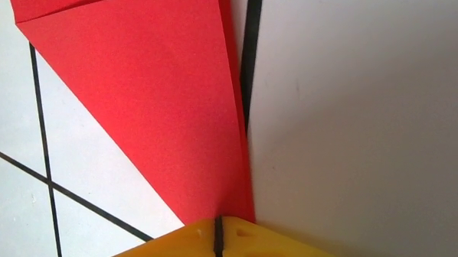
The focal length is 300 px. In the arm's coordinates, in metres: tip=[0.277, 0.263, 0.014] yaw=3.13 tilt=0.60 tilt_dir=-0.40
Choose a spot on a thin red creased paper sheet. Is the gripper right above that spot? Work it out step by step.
Thin red creased paper sheet: pixel (126, 15)
Going straight down, the gripper lands at: (224, 229)
Gap right in the picture ~ -0.029 m
Gap up in the picture ~ 0.066 m
Picture right, in the arm's axes = (cos(yaw), sin(yaw)) = (cos(3.13), sin(3.13)) = (-1.000, 0.012)
Picture up, in the arm's axes = (-sin(yaw), cos(yaw)) = (-0.012, -1.000)
Move = gap right * picture right + gap up * picture up = -0.029 * (-1.000, 0.012) + 0.066 * (-0.012, -1.000) = (0.028, -0.066) m
Goal = tip + move = (0.277, 0.263) + (0.028, -0.066) = (0.305, 0.197) m
Distance to move = sqrt(0.028**2 + (-0.066)**2) = 0.072 m
Lined up (within 0.02 m)? 0.072 >= 0.02, so no
